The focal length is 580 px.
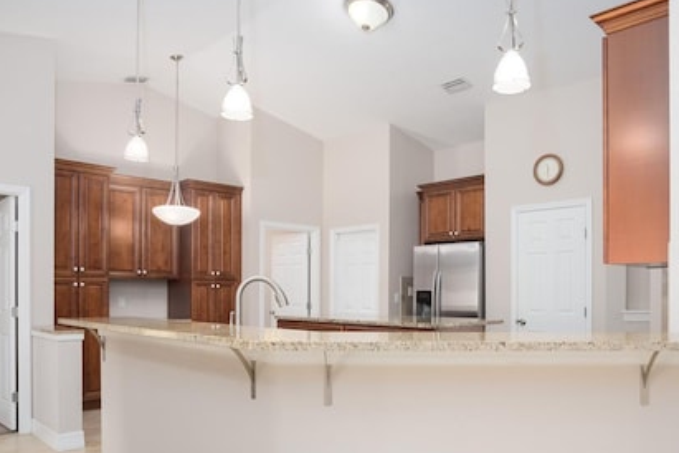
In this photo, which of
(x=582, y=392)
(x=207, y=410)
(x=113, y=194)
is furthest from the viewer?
(x=113, y=194)

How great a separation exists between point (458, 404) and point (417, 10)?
3.48 meters

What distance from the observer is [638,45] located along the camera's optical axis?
8.02 ft

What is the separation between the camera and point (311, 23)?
5033 millimetres

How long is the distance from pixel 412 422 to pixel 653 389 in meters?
0.86

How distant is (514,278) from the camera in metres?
5.34

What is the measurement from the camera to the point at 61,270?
17.3ft

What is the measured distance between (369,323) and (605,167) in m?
2.45

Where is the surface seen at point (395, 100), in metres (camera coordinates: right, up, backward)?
(0.58, 1.28, -5.99)

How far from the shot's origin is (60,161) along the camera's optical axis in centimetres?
532

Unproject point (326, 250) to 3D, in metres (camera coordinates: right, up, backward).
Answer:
(-0.15, -0.30, -7.10)

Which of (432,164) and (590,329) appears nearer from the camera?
(590,329)

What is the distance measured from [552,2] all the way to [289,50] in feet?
7.84

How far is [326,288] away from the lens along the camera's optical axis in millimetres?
7024

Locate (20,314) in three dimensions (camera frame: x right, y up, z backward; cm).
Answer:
(-251, -71, -472)

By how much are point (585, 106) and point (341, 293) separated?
342 cm

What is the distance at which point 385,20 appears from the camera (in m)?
4.67

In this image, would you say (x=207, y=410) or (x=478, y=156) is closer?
(x=207, y=410)

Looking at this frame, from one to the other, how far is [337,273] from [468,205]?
72.7 inches

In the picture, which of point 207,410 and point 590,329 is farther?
point 590,329

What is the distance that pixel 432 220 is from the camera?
638cm

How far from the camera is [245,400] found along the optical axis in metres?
2.20

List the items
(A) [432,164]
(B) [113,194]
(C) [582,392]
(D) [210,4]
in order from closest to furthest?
1. (C) [582,392]
2. (D) [210,4]
3. (B) [113,194]
4. (A) [432,164]
